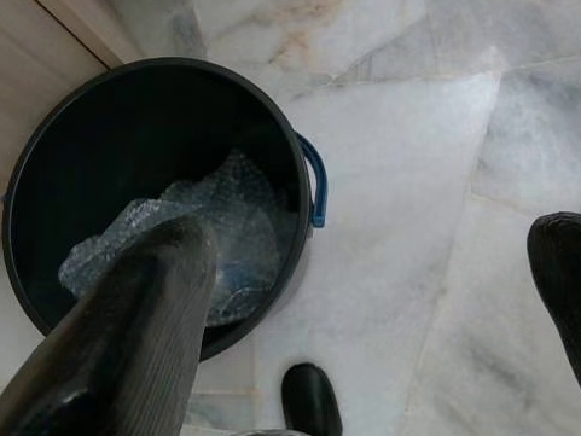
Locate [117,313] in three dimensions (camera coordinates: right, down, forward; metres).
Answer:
(-0.022, 0.012, 0.064)

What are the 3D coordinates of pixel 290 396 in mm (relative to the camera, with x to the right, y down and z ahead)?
(-1, 235, 647)

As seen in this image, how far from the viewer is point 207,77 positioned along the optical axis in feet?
1.590

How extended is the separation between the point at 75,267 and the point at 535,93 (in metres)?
0.656

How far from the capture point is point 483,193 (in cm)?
68.5

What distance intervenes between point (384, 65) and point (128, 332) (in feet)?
2.435

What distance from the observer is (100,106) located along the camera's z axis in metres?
0.505

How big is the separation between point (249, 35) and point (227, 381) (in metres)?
0.534

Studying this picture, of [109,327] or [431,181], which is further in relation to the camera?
[431,181]

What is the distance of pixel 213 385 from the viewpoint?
691mm

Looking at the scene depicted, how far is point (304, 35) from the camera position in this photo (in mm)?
775

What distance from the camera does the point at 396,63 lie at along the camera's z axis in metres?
0.741

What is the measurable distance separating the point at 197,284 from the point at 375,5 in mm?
774

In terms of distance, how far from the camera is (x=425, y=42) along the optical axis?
739 mm

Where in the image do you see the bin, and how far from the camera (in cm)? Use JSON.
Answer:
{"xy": [56, 161], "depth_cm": 50.7}

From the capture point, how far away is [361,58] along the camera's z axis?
0.751 meters

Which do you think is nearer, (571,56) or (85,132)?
(85,132)

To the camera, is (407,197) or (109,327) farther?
(407,197)
